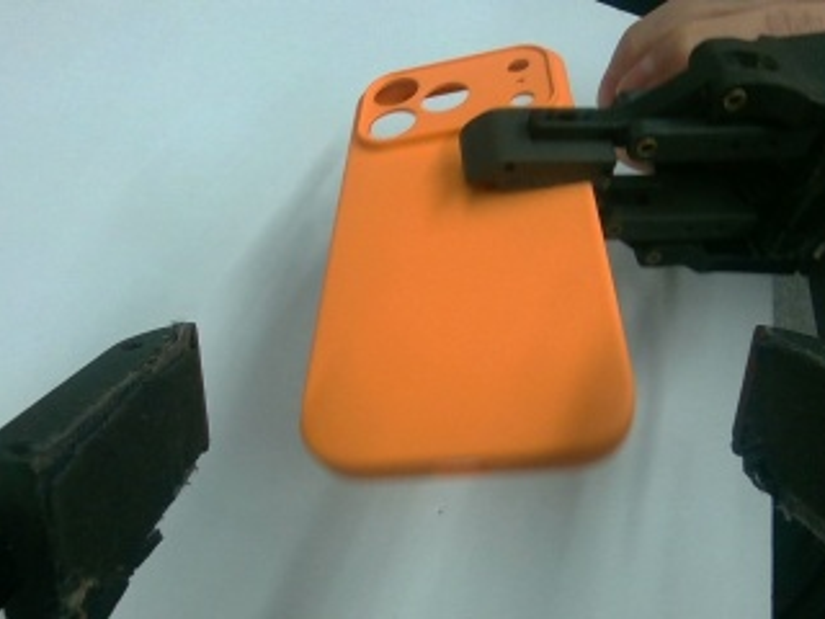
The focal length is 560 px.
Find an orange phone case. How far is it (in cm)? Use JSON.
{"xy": [470, 372], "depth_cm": 12.3}
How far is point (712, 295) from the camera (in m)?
0.290
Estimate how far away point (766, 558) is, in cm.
22.3
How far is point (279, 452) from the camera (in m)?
0.209
